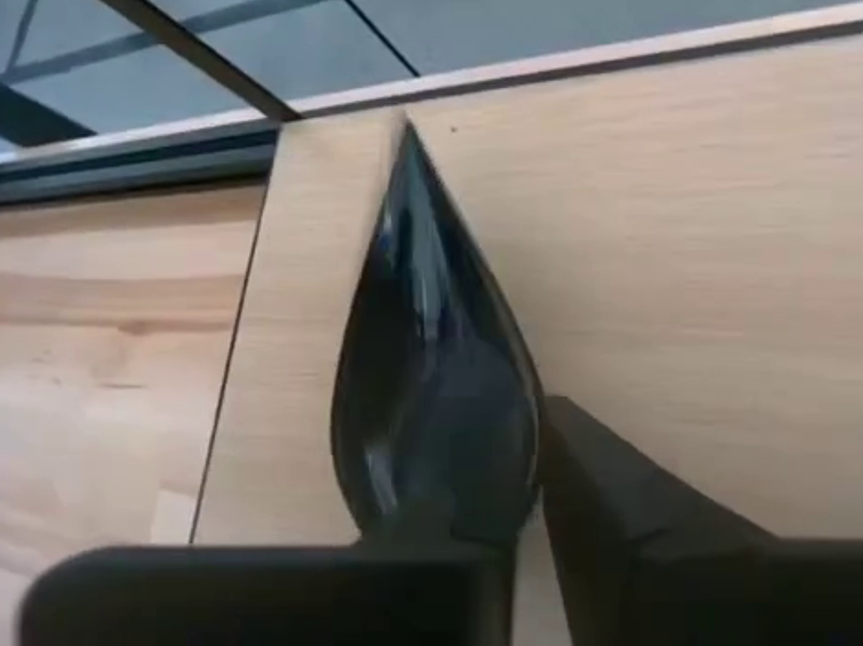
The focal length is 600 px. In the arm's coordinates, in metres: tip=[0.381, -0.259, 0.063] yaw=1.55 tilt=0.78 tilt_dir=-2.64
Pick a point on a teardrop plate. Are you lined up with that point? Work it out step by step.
Teardrop plate: at (434, 380)
Spot straight below the gripper: (575, 435)
Offset right in the image ≈ -0.024 m
Offset up in the image ≈ 0.010 m
Image right, in the arm's axes = (cos(yaw), sin(yaw)) = (cos(1.55), sin(1.55)) = (0.021, 1.000)
Image up, in the arm's axes = (-sin(yaw), cos(yaw)) = (-1.000, 0.021)
Move = offset right · image right + offset up · image up = -0.024 · (0.021, 1.000) + 0.010 · (-1.000, 0.021) = (-0.011, -0.024) m
Goal = tip + move = (0.381, -0.259) + (-0.011, -0.024) = (0.370, -0.283) m
Distance to move = √((-0.011)² + (-0.024)²) = 0.026 m
Lined up (within 0.02 m)? 0.026 ≥ 0.02, so no
